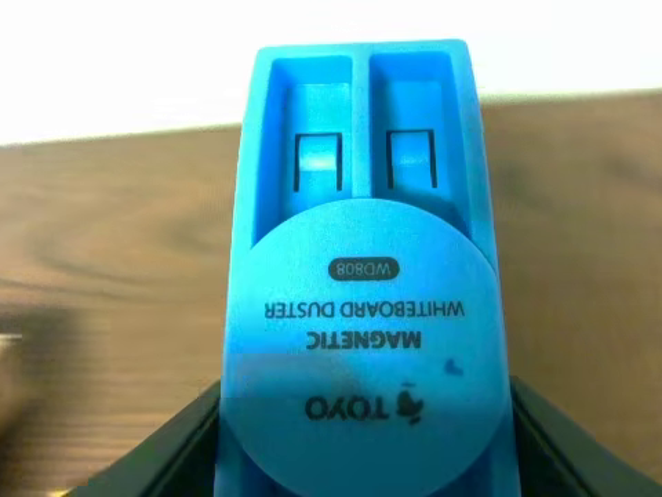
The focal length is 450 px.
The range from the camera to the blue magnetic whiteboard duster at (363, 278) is 3.2 in.
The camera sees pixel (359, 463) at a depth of 2.8 in.
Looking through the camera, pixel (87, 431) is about 11.1 in away.
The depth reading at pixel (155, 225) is 13.5 in.
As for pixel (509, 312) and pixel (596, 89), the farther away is pixel (596, 89).
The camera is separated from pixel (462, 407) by 2.8 in.
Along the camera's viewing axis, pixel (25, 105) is 14.7 in out.
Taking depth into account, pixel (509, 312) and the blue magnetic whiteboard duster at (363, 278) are 8.3 in apart.
